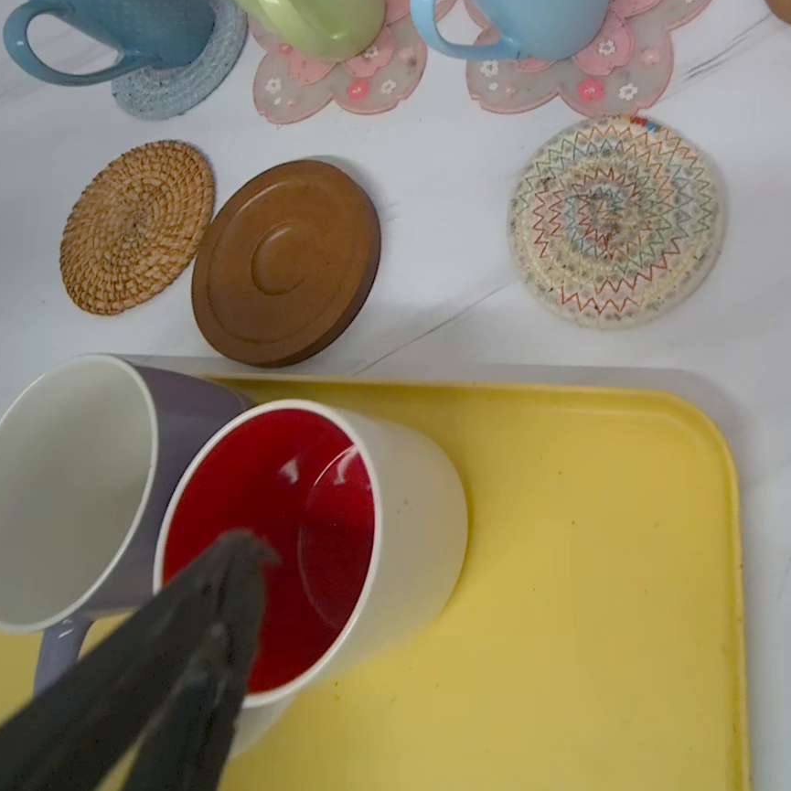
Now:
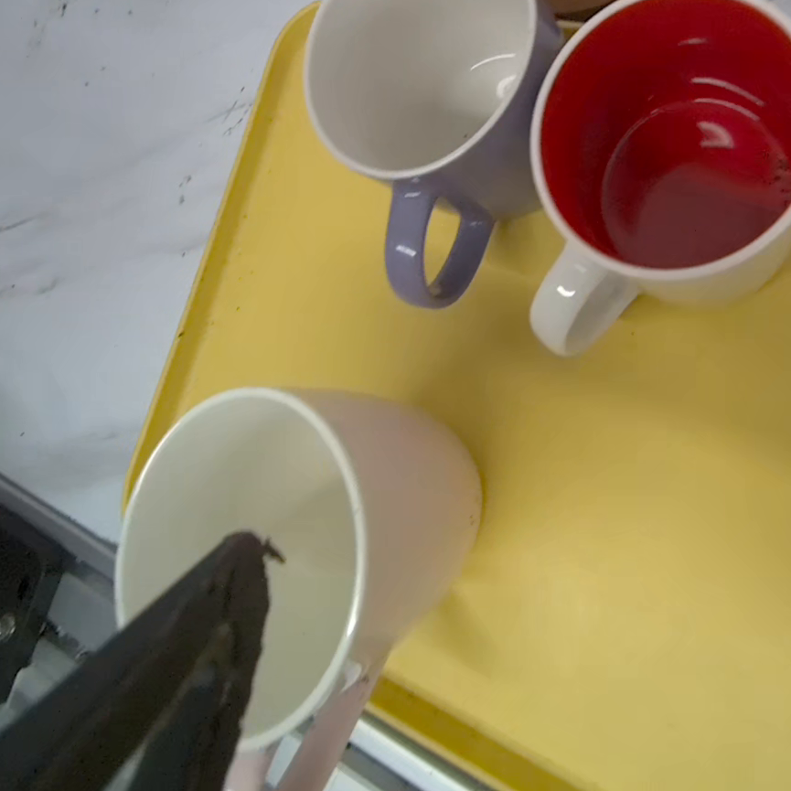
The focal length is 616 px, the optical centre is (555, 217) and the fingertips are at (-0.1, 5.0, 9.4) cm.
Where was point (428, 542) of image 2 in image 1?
out of view
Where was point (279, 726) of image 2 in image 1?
out of view
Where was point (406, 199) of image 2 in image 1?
[56, 641]
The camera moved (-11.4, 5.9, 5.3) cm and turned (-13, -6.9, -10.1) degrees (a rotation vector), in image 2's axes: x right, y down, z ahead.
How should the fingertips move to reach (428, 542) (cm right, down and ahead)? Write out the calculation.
Match in image 1: out of view, so can't triangulate
Estimated depth ≈ 18.5 cm
Right of the camera ≈ -3.8 cm
Down from the camera ≈ 9.2 cm
Offset = (right, down, depth) - fingertips = (-3.8, 9.2, 18.5) - (-0.1, 5.0, 9.4) = (-3.7, 4.2, 9.1) cm
If I closed now, would that point be between the fingertips? no
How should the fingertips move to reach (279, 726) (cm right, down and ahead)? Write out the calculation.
Match in image 1: out of view, so can't triangulate
Estimated depth ≈ 14.7 cm
Right of the camera ≈ -6.6 cm
Down from the camera ≈ 11.4 cm
Offset = (right, down, depth) - fingertips = (-6.6, 11.4, 14.7) - (-0.1, 5.0, 9.4) = (-6.5, 6.4, 5.3) cm
If I closed now, would that point be between the fingertips? no
